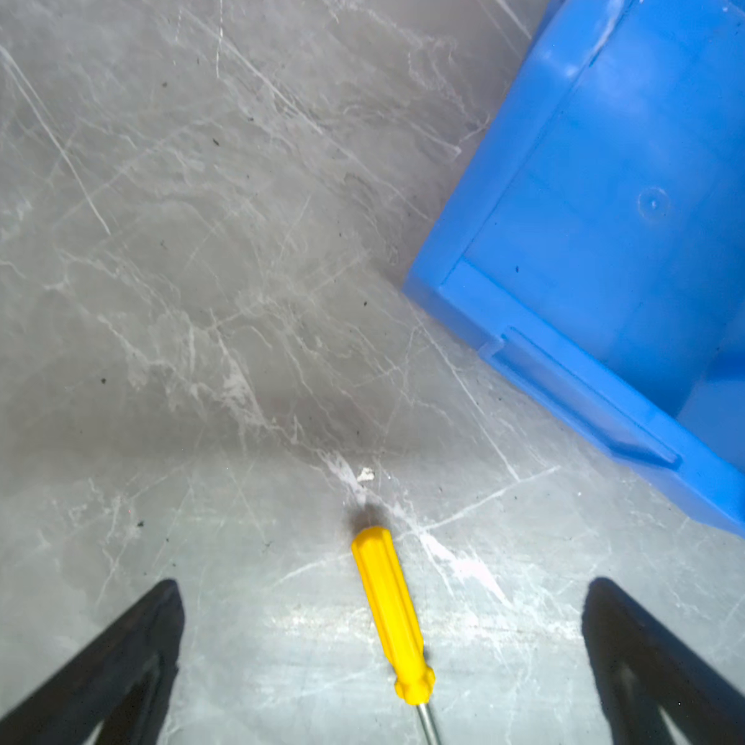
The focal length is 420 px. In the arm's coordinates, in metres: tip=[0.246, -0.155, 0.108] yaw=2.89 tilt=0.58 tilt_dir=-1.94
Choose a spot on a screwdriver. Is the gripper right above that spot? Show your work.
Screwdriver: at (373, 549)
Going straight down, the gripper lands at: (368, 508)
Gap right in the picture ≈ 0.002 m
Gap up in the picture ≈ -0.015 m
Picture right, in the arm's axes = (cos(yaw), sin(yaw)) = (cos(2.89), sin(2.89)) = (-0.969, 0.249)
Picture up, in the arm's axes = (-sin(yaw), cos(yaw)) = (-0.249, -0.969)
Move = gap right × picture right + gap up × picture up = 0.002 × (-0.969, 0.249) + (-0.015) × (-0.249, -0.969) = (0.002, 0.015) m
Goal = tip + move = (0.246, -0.155) + (0.002, 0.015) = (0.248, -0.140) m
Distance to move = √(0.002² + 0.015²) = 0.015 m
Lined up (within 0.02 m)? 0.015 < 0.02, so yes
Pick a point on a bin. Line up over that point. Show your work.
Bin: at (708, 252)
Going straight down, the gripper lands at: (368, 508)
Gap right in the picture ≈ 0.169 m
Gap up in the picture ≈ 0.115 m
Picture right, in the arm's axes = (cos(yaw), sin(yaw)) = (cos(2.89), sin(2.89)) = (-0.969, 0.249)
Picture up, in the arm's axes = (-sin(yaw), cos(yaw)) = (-0.249, -0.969)
Move = gap right × picture right + gap up × picture up = 0.169 × (-0.969, 0.249) + 0.115 × (-0.249, -0.969) = (-0.192, -0.069) m
Goal = tip + move = (0.246, -0.155) + (-0.192, -0.069) = (0.054, -0.224) m
Distance to move = √((-0.192)² + (-0.069)²) = 0.204 m
Lined up to begin with (within 0.02 m)? 0.204 ≥ 0.02, so no
